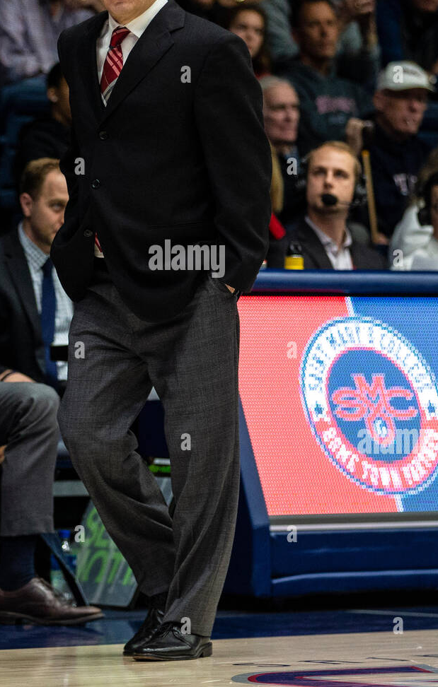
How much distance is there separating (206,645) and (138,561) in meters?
0.38

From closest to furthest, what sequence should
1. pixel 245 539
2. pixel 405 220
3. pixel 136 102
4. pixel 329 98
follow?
1. pixel 136 102
2. pixel 245 539
3. pixel 405 220
4. pixel 329 98

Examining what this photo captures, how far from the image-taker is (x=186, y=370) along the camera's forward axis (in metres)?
6.92

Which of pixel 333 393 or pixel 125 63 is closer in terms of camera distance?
pixel 125 63

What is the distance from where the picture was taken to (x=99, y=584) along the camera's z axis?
382 inches

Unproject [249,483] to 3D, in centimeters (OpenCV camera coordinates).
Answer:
(9, 42, 870)

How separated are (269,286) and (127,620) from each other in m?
1.20

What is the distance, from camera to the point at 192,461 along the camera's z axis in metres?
6.91

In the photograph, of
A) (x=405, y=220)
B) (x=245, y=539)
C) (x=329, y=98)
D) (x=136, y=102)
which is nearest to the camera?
(x=136, y=102)

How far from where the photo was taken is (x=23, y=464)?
8986 mm

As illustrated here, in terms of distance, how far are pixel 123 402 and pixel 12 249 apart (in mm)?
3666

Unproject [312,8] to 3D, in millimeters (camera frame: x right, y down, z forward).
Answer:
(505, -1816, 15797)

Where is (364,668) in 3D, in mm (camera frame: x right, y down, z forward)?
(314, 705, 6341)

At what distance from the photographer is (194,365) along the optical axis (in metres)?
6.92

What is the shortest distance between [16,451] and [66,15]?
244 inches

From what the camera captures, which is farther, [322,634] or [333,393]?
[333,393]

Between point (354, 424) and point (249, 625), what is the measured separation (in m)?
1.10

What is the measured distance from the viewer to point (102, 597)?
9.63 metres

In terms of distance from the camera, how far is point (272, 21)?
16459 millimetres

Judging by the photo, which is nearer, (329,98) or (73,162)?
(73,162)

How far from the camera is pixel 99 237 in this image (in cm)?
691

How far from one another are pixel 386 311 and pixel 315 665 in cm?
323

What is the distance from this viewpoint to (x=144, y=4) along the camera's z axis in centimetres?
705
